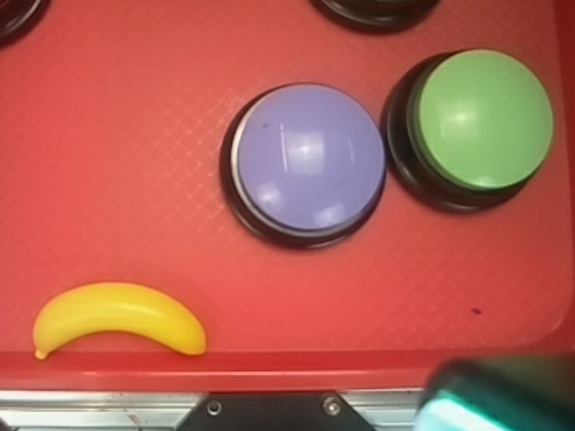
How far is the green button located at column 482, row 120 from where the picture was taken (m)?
It's about 0.253m away.

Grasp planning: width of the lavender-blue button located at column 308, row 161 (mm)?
That'd be about 76mm.

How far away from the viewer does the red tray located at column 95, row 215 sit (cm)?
Looks like 28.1cm.

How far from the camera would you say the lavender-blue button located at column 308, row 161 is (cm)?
Close to 25.0cm.

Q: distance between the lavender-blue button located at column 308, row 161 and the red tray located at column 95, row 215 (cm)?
Roughly 11.5cm in a straight line.

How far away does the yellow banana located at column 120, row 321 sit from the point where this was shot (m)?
It's 0.258m away.

